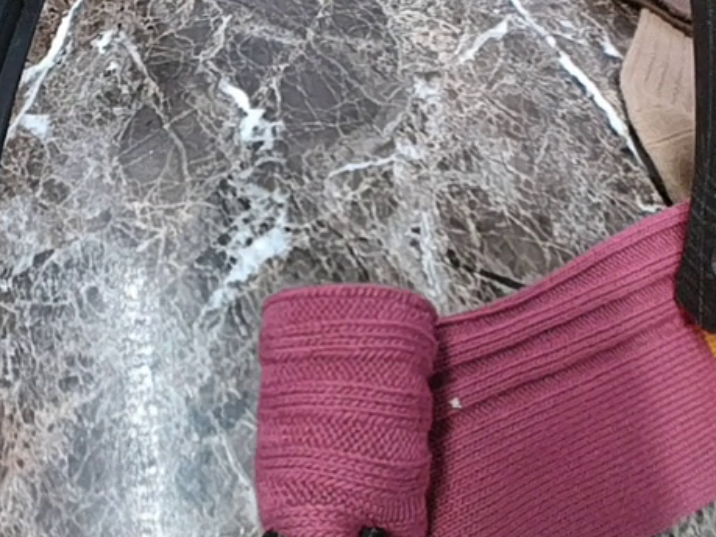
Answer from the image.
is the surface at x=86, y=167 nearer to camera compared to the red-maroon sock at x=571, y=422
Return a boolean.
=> False
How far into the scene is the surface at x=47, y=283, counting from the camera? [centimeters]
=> 13
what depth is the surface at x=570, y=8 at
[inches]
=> 7
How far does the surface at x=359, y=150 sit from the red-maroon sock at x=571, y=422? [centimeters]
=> 9
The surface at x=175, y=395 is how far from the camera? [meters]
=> 0.12
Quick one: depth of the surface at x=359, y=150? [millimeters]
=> 148
